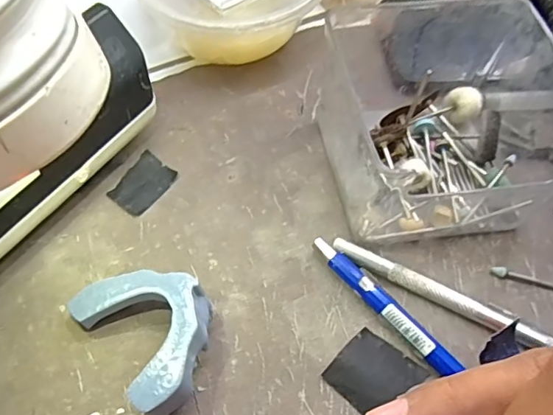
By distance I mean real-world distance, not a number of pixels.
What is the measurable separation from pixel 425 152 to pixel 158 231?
0.14 m

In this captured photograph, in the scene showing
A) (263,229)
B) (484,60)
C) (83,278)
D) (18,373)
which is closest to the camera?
(18,373)

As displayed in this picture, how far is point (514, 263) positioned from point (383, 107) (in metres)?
0.11

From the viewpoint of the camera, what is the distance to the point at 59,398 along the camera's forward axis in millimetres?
198

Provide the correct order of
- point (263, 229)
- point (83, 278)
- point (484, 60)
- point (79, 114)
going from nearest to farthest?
point (79, 114), point (83, 278), point (263, 229), point (484, 60)

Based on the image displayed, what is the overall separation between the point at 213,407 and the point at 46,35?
146 mm

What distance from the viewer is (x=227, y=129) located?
0.954 ft

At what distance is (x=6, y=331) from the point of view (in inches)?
8.34

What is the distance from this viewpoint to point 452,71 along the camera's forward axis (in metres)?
0.29

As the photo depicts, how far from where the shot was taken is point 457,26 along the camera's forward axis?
272 mm

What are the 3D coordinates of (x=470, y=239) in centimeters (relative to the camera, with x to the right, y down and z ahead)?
(9.1, 1.7, 26.2)

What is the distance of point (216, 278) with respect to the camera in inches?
9.35

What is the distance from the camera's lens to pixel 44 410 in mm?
195

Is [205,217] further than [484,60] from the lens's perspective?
No

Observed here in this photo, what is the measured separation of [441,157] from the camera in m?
0.27

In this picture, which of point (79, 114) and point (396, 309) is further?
point (396, 309)

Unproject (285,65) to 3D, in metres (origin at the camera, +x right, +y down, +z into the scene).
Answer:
(0.003, -0.081, 0.322)

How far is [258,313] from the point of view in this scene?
0.752ft

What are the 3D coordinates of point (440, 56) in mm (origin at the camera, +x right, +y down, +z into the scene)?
(79, -73, 282)

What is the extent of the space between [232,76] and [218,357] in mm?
170

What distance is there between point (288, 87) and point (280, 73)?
0.49 inches

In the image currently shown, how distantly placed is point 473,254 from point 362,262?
0.183 feet

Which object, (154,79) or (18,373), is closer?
(18,373)
